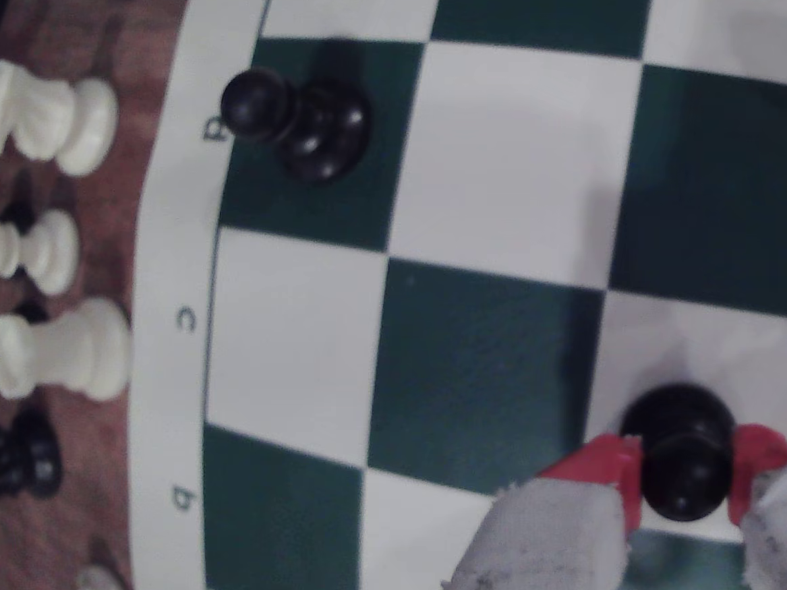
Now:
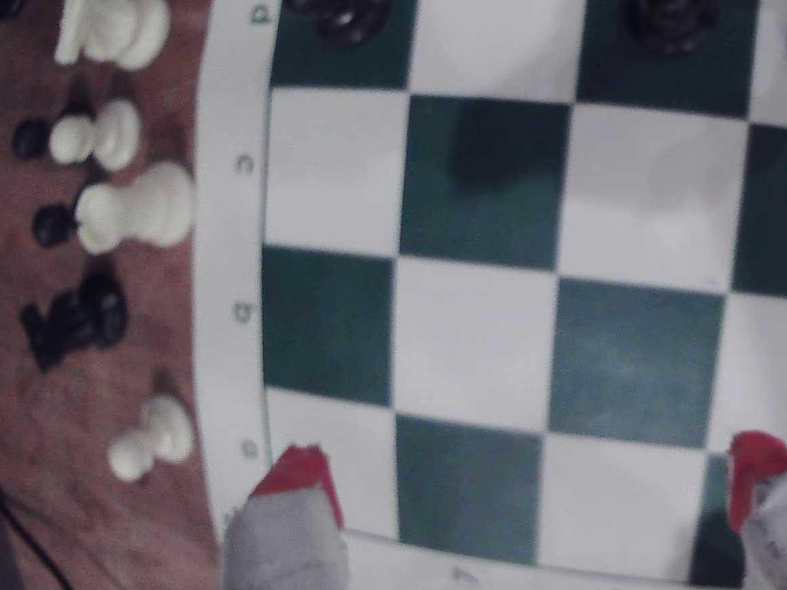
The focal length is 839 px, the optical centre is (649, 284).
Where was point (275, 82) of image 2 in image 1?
[225, 219]
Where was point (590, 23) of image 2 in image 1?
[634, 179]
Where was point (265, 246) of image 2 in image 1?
[207, 425]
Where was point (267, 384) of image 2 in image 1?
[210, 588]
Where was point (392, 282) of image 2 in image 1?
[358, 500]
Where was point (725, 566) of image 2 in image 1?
out of view
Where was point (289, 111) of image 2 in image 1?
[240, 260]
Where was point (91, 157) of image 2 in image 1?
[21, 274]
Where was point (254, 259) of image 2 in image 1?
[195, 438]
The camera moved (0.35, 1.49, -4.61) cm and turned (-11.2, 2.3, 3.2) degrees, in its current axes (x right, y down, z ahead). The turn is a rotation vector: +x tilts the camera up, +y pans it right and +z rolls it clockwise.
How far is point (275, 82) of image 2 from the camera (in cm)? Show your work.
Same point in image 1: (225, 219)
Lens distortion: too large to triangulate
Depth by eye ≈ 17.5 cm
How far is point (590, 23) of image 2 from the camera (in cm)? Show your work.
Same point in image 1: (634, 179)
Lens distortion: too large to triangulate
Depth by eye ≈ 17.1 cm
